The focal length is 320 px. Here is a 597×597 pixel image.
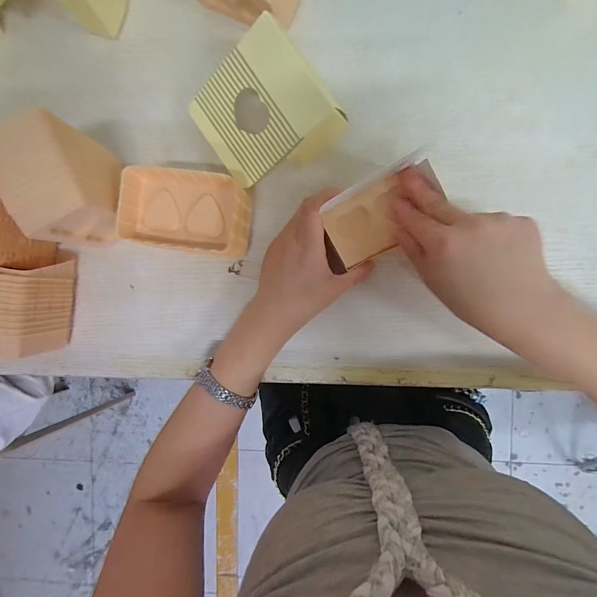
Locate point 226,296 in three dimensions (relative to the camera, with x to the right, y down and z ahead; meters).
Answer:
(-0.076, -0.002, 0.331)

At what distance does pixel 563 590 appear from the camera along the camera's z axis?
0.16m

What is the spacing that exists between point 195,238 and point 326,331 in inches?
6.22

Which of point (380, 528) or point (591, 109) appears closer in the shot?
point (380, 528)

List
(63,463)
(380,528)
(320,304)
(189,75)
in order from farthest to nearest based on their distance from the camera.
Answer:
(63,463)
(189,75)
(320,304)
(380,528)

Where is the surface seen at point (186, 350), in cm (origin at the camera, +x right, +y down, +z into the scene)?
(-12.0, 5.6, 33.8)

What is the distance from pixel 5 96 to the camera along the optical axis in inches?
13.00

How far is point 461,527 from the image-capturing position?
0.19m

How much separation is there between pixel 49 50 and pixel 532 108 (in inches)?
19.68

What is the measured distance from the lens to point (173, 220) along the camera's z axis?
0.28 metres

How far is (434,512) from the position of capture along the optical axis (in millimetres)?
206

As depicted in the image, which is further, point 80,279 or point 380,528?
point 80,279

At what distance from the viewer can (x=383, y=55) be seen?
1.031 feet

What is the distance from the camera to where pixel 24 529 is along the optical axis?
1134mm

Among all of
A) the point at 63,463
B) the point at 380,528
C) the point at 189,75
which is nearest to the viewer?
the point at 380,528

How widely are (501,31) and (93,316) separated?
1.658 ft

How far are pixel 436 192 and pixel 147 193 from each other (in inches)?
9.84

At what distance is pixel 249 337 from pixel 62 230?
0.18 m

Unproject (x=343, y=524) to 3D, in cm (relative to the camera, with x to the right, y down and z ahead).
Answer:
(3.0, 15.1, 21.1)

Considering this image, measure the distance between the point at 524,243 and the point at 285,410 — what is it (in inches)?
14.86

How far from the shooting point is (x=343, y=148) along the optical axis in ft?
1.02

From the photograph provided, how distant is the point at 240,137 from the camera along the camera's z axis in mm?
285

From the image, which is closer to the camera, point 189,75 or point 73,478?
point 189,75
